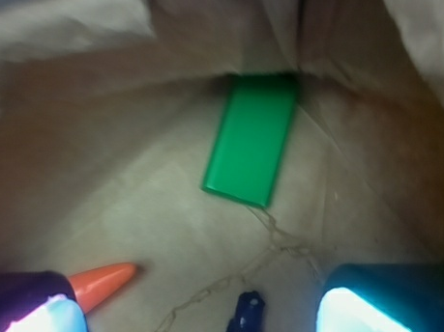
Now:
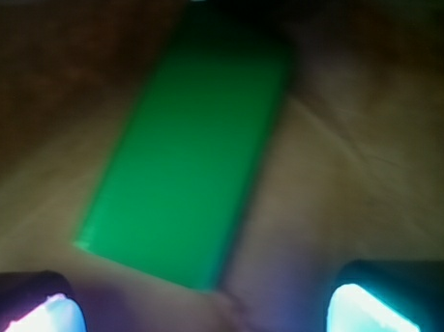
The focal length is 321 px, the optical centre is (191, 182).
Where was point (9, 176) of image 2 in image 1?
[150, 148]
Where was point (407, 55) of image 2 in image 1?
[367, 96]
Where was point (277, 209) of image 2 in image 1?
[293, 173]
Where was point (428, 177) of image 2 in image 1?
[374, 159]
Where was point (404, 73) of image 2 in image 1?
[365, 105]
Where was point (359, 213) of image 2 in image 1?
[336, 177]
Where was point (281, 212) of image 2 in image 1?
[295, 174]
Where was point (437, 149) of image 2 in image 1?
[380, 145]
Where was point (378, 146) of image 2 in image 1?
[349, 142]
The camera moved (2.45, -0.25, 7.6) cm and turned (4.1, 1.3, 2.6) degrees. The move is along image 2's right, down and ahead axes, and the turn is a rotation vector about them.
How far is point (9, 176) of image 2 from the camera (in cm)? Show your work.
Same point in image 1: (150, 148)
Lens distortion: too large to triangulate
Depth by eye ≈ 8.5 cm
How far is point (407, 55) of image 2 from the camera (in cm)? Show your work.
Same point in image 1: (367, 96)
Lens distortion: too large to triangulate
Depth by eye ≈ 7.2 cm
